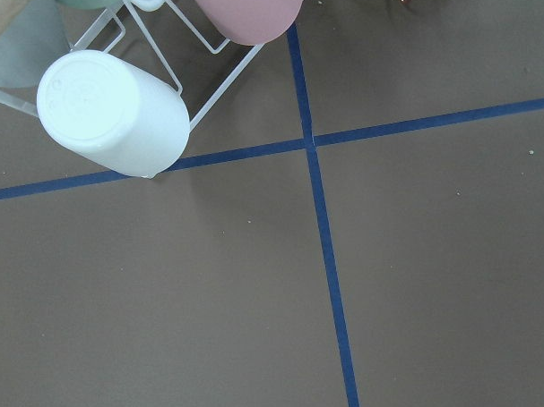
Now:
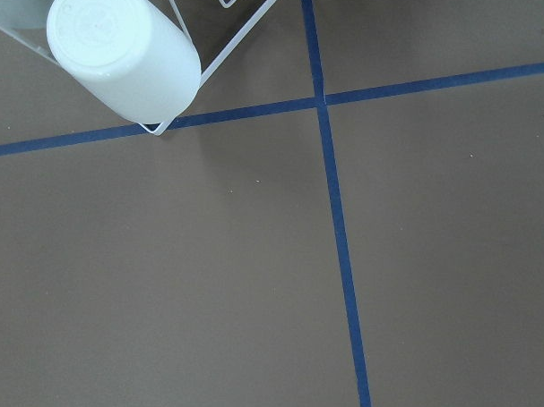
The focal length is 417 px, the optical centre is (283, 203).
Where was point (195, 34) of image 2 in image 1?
[185, 77]
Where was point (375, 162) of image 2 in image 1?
[364, 201]
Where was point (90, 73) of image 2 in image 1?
[82, 145]
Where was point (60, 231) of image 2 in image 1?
[56, 273]
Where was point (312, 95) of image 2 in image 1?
[301, 136]
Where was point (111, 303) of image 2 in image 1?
[108, 344]
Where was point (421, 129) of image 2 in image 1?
[408, 168]
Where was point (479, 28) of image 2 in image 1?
[463, 68]
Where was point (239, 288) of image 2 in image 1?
[233, 327]
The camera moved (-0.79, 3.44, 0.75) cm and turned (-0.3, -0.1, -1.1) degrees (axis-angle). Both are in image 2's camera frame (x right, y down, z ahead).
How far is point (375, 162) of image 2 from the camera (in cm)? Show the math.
Same point in image 1: (364, 201)
Lens distortion: small
With the camera's turn undone = (364, 201) rotated by (0.3, 0.1, 1.1) degrees = (365, 200)
Parallax in y = 200 - 162 = 38 px
Pixels from centre = 200 - 203 = -3 px
Depth = (focal length × move down - pixels from centre × move ahead) / parallax = (417 × 3.44 - (-3) × 0.75) / 38 = (1434.48 - (-2.25)) / 38 = 1436.73 / 38 = 37.8 cm
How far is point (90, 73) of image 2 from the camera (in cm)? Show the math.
Same point in image 1: (82, 145)
Lens distortion: small
With the camera's turn undone = (82, 145) rotated by (0.3, 0.1, 1.1) degrees = (84, 139)
Parallax in y = 139 - 73 = 66 px
Pixels from centre = 139 - 203 = -64 px
Depth = (focal length × move down - pixels from centre × move ahead) / parallax = (417 × 3.44 - (-64) × 0.75) / 66 = (1434.48 - (-48)) / 66 = 1482.48 / 66 = 22.5 cm
